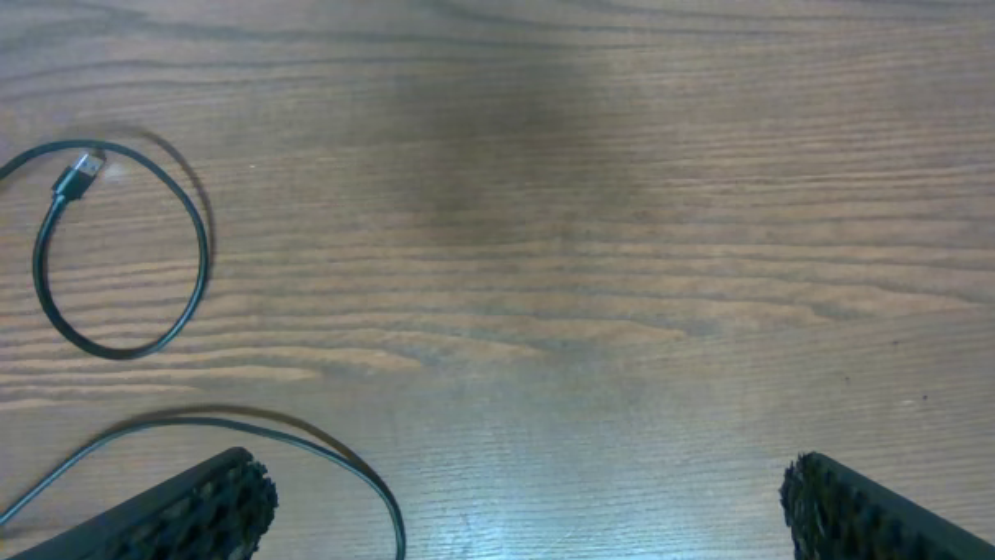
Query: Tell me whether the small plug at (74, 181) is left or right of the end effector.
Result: Left.
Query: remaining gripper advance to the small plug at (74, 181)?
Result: About 249 mm.
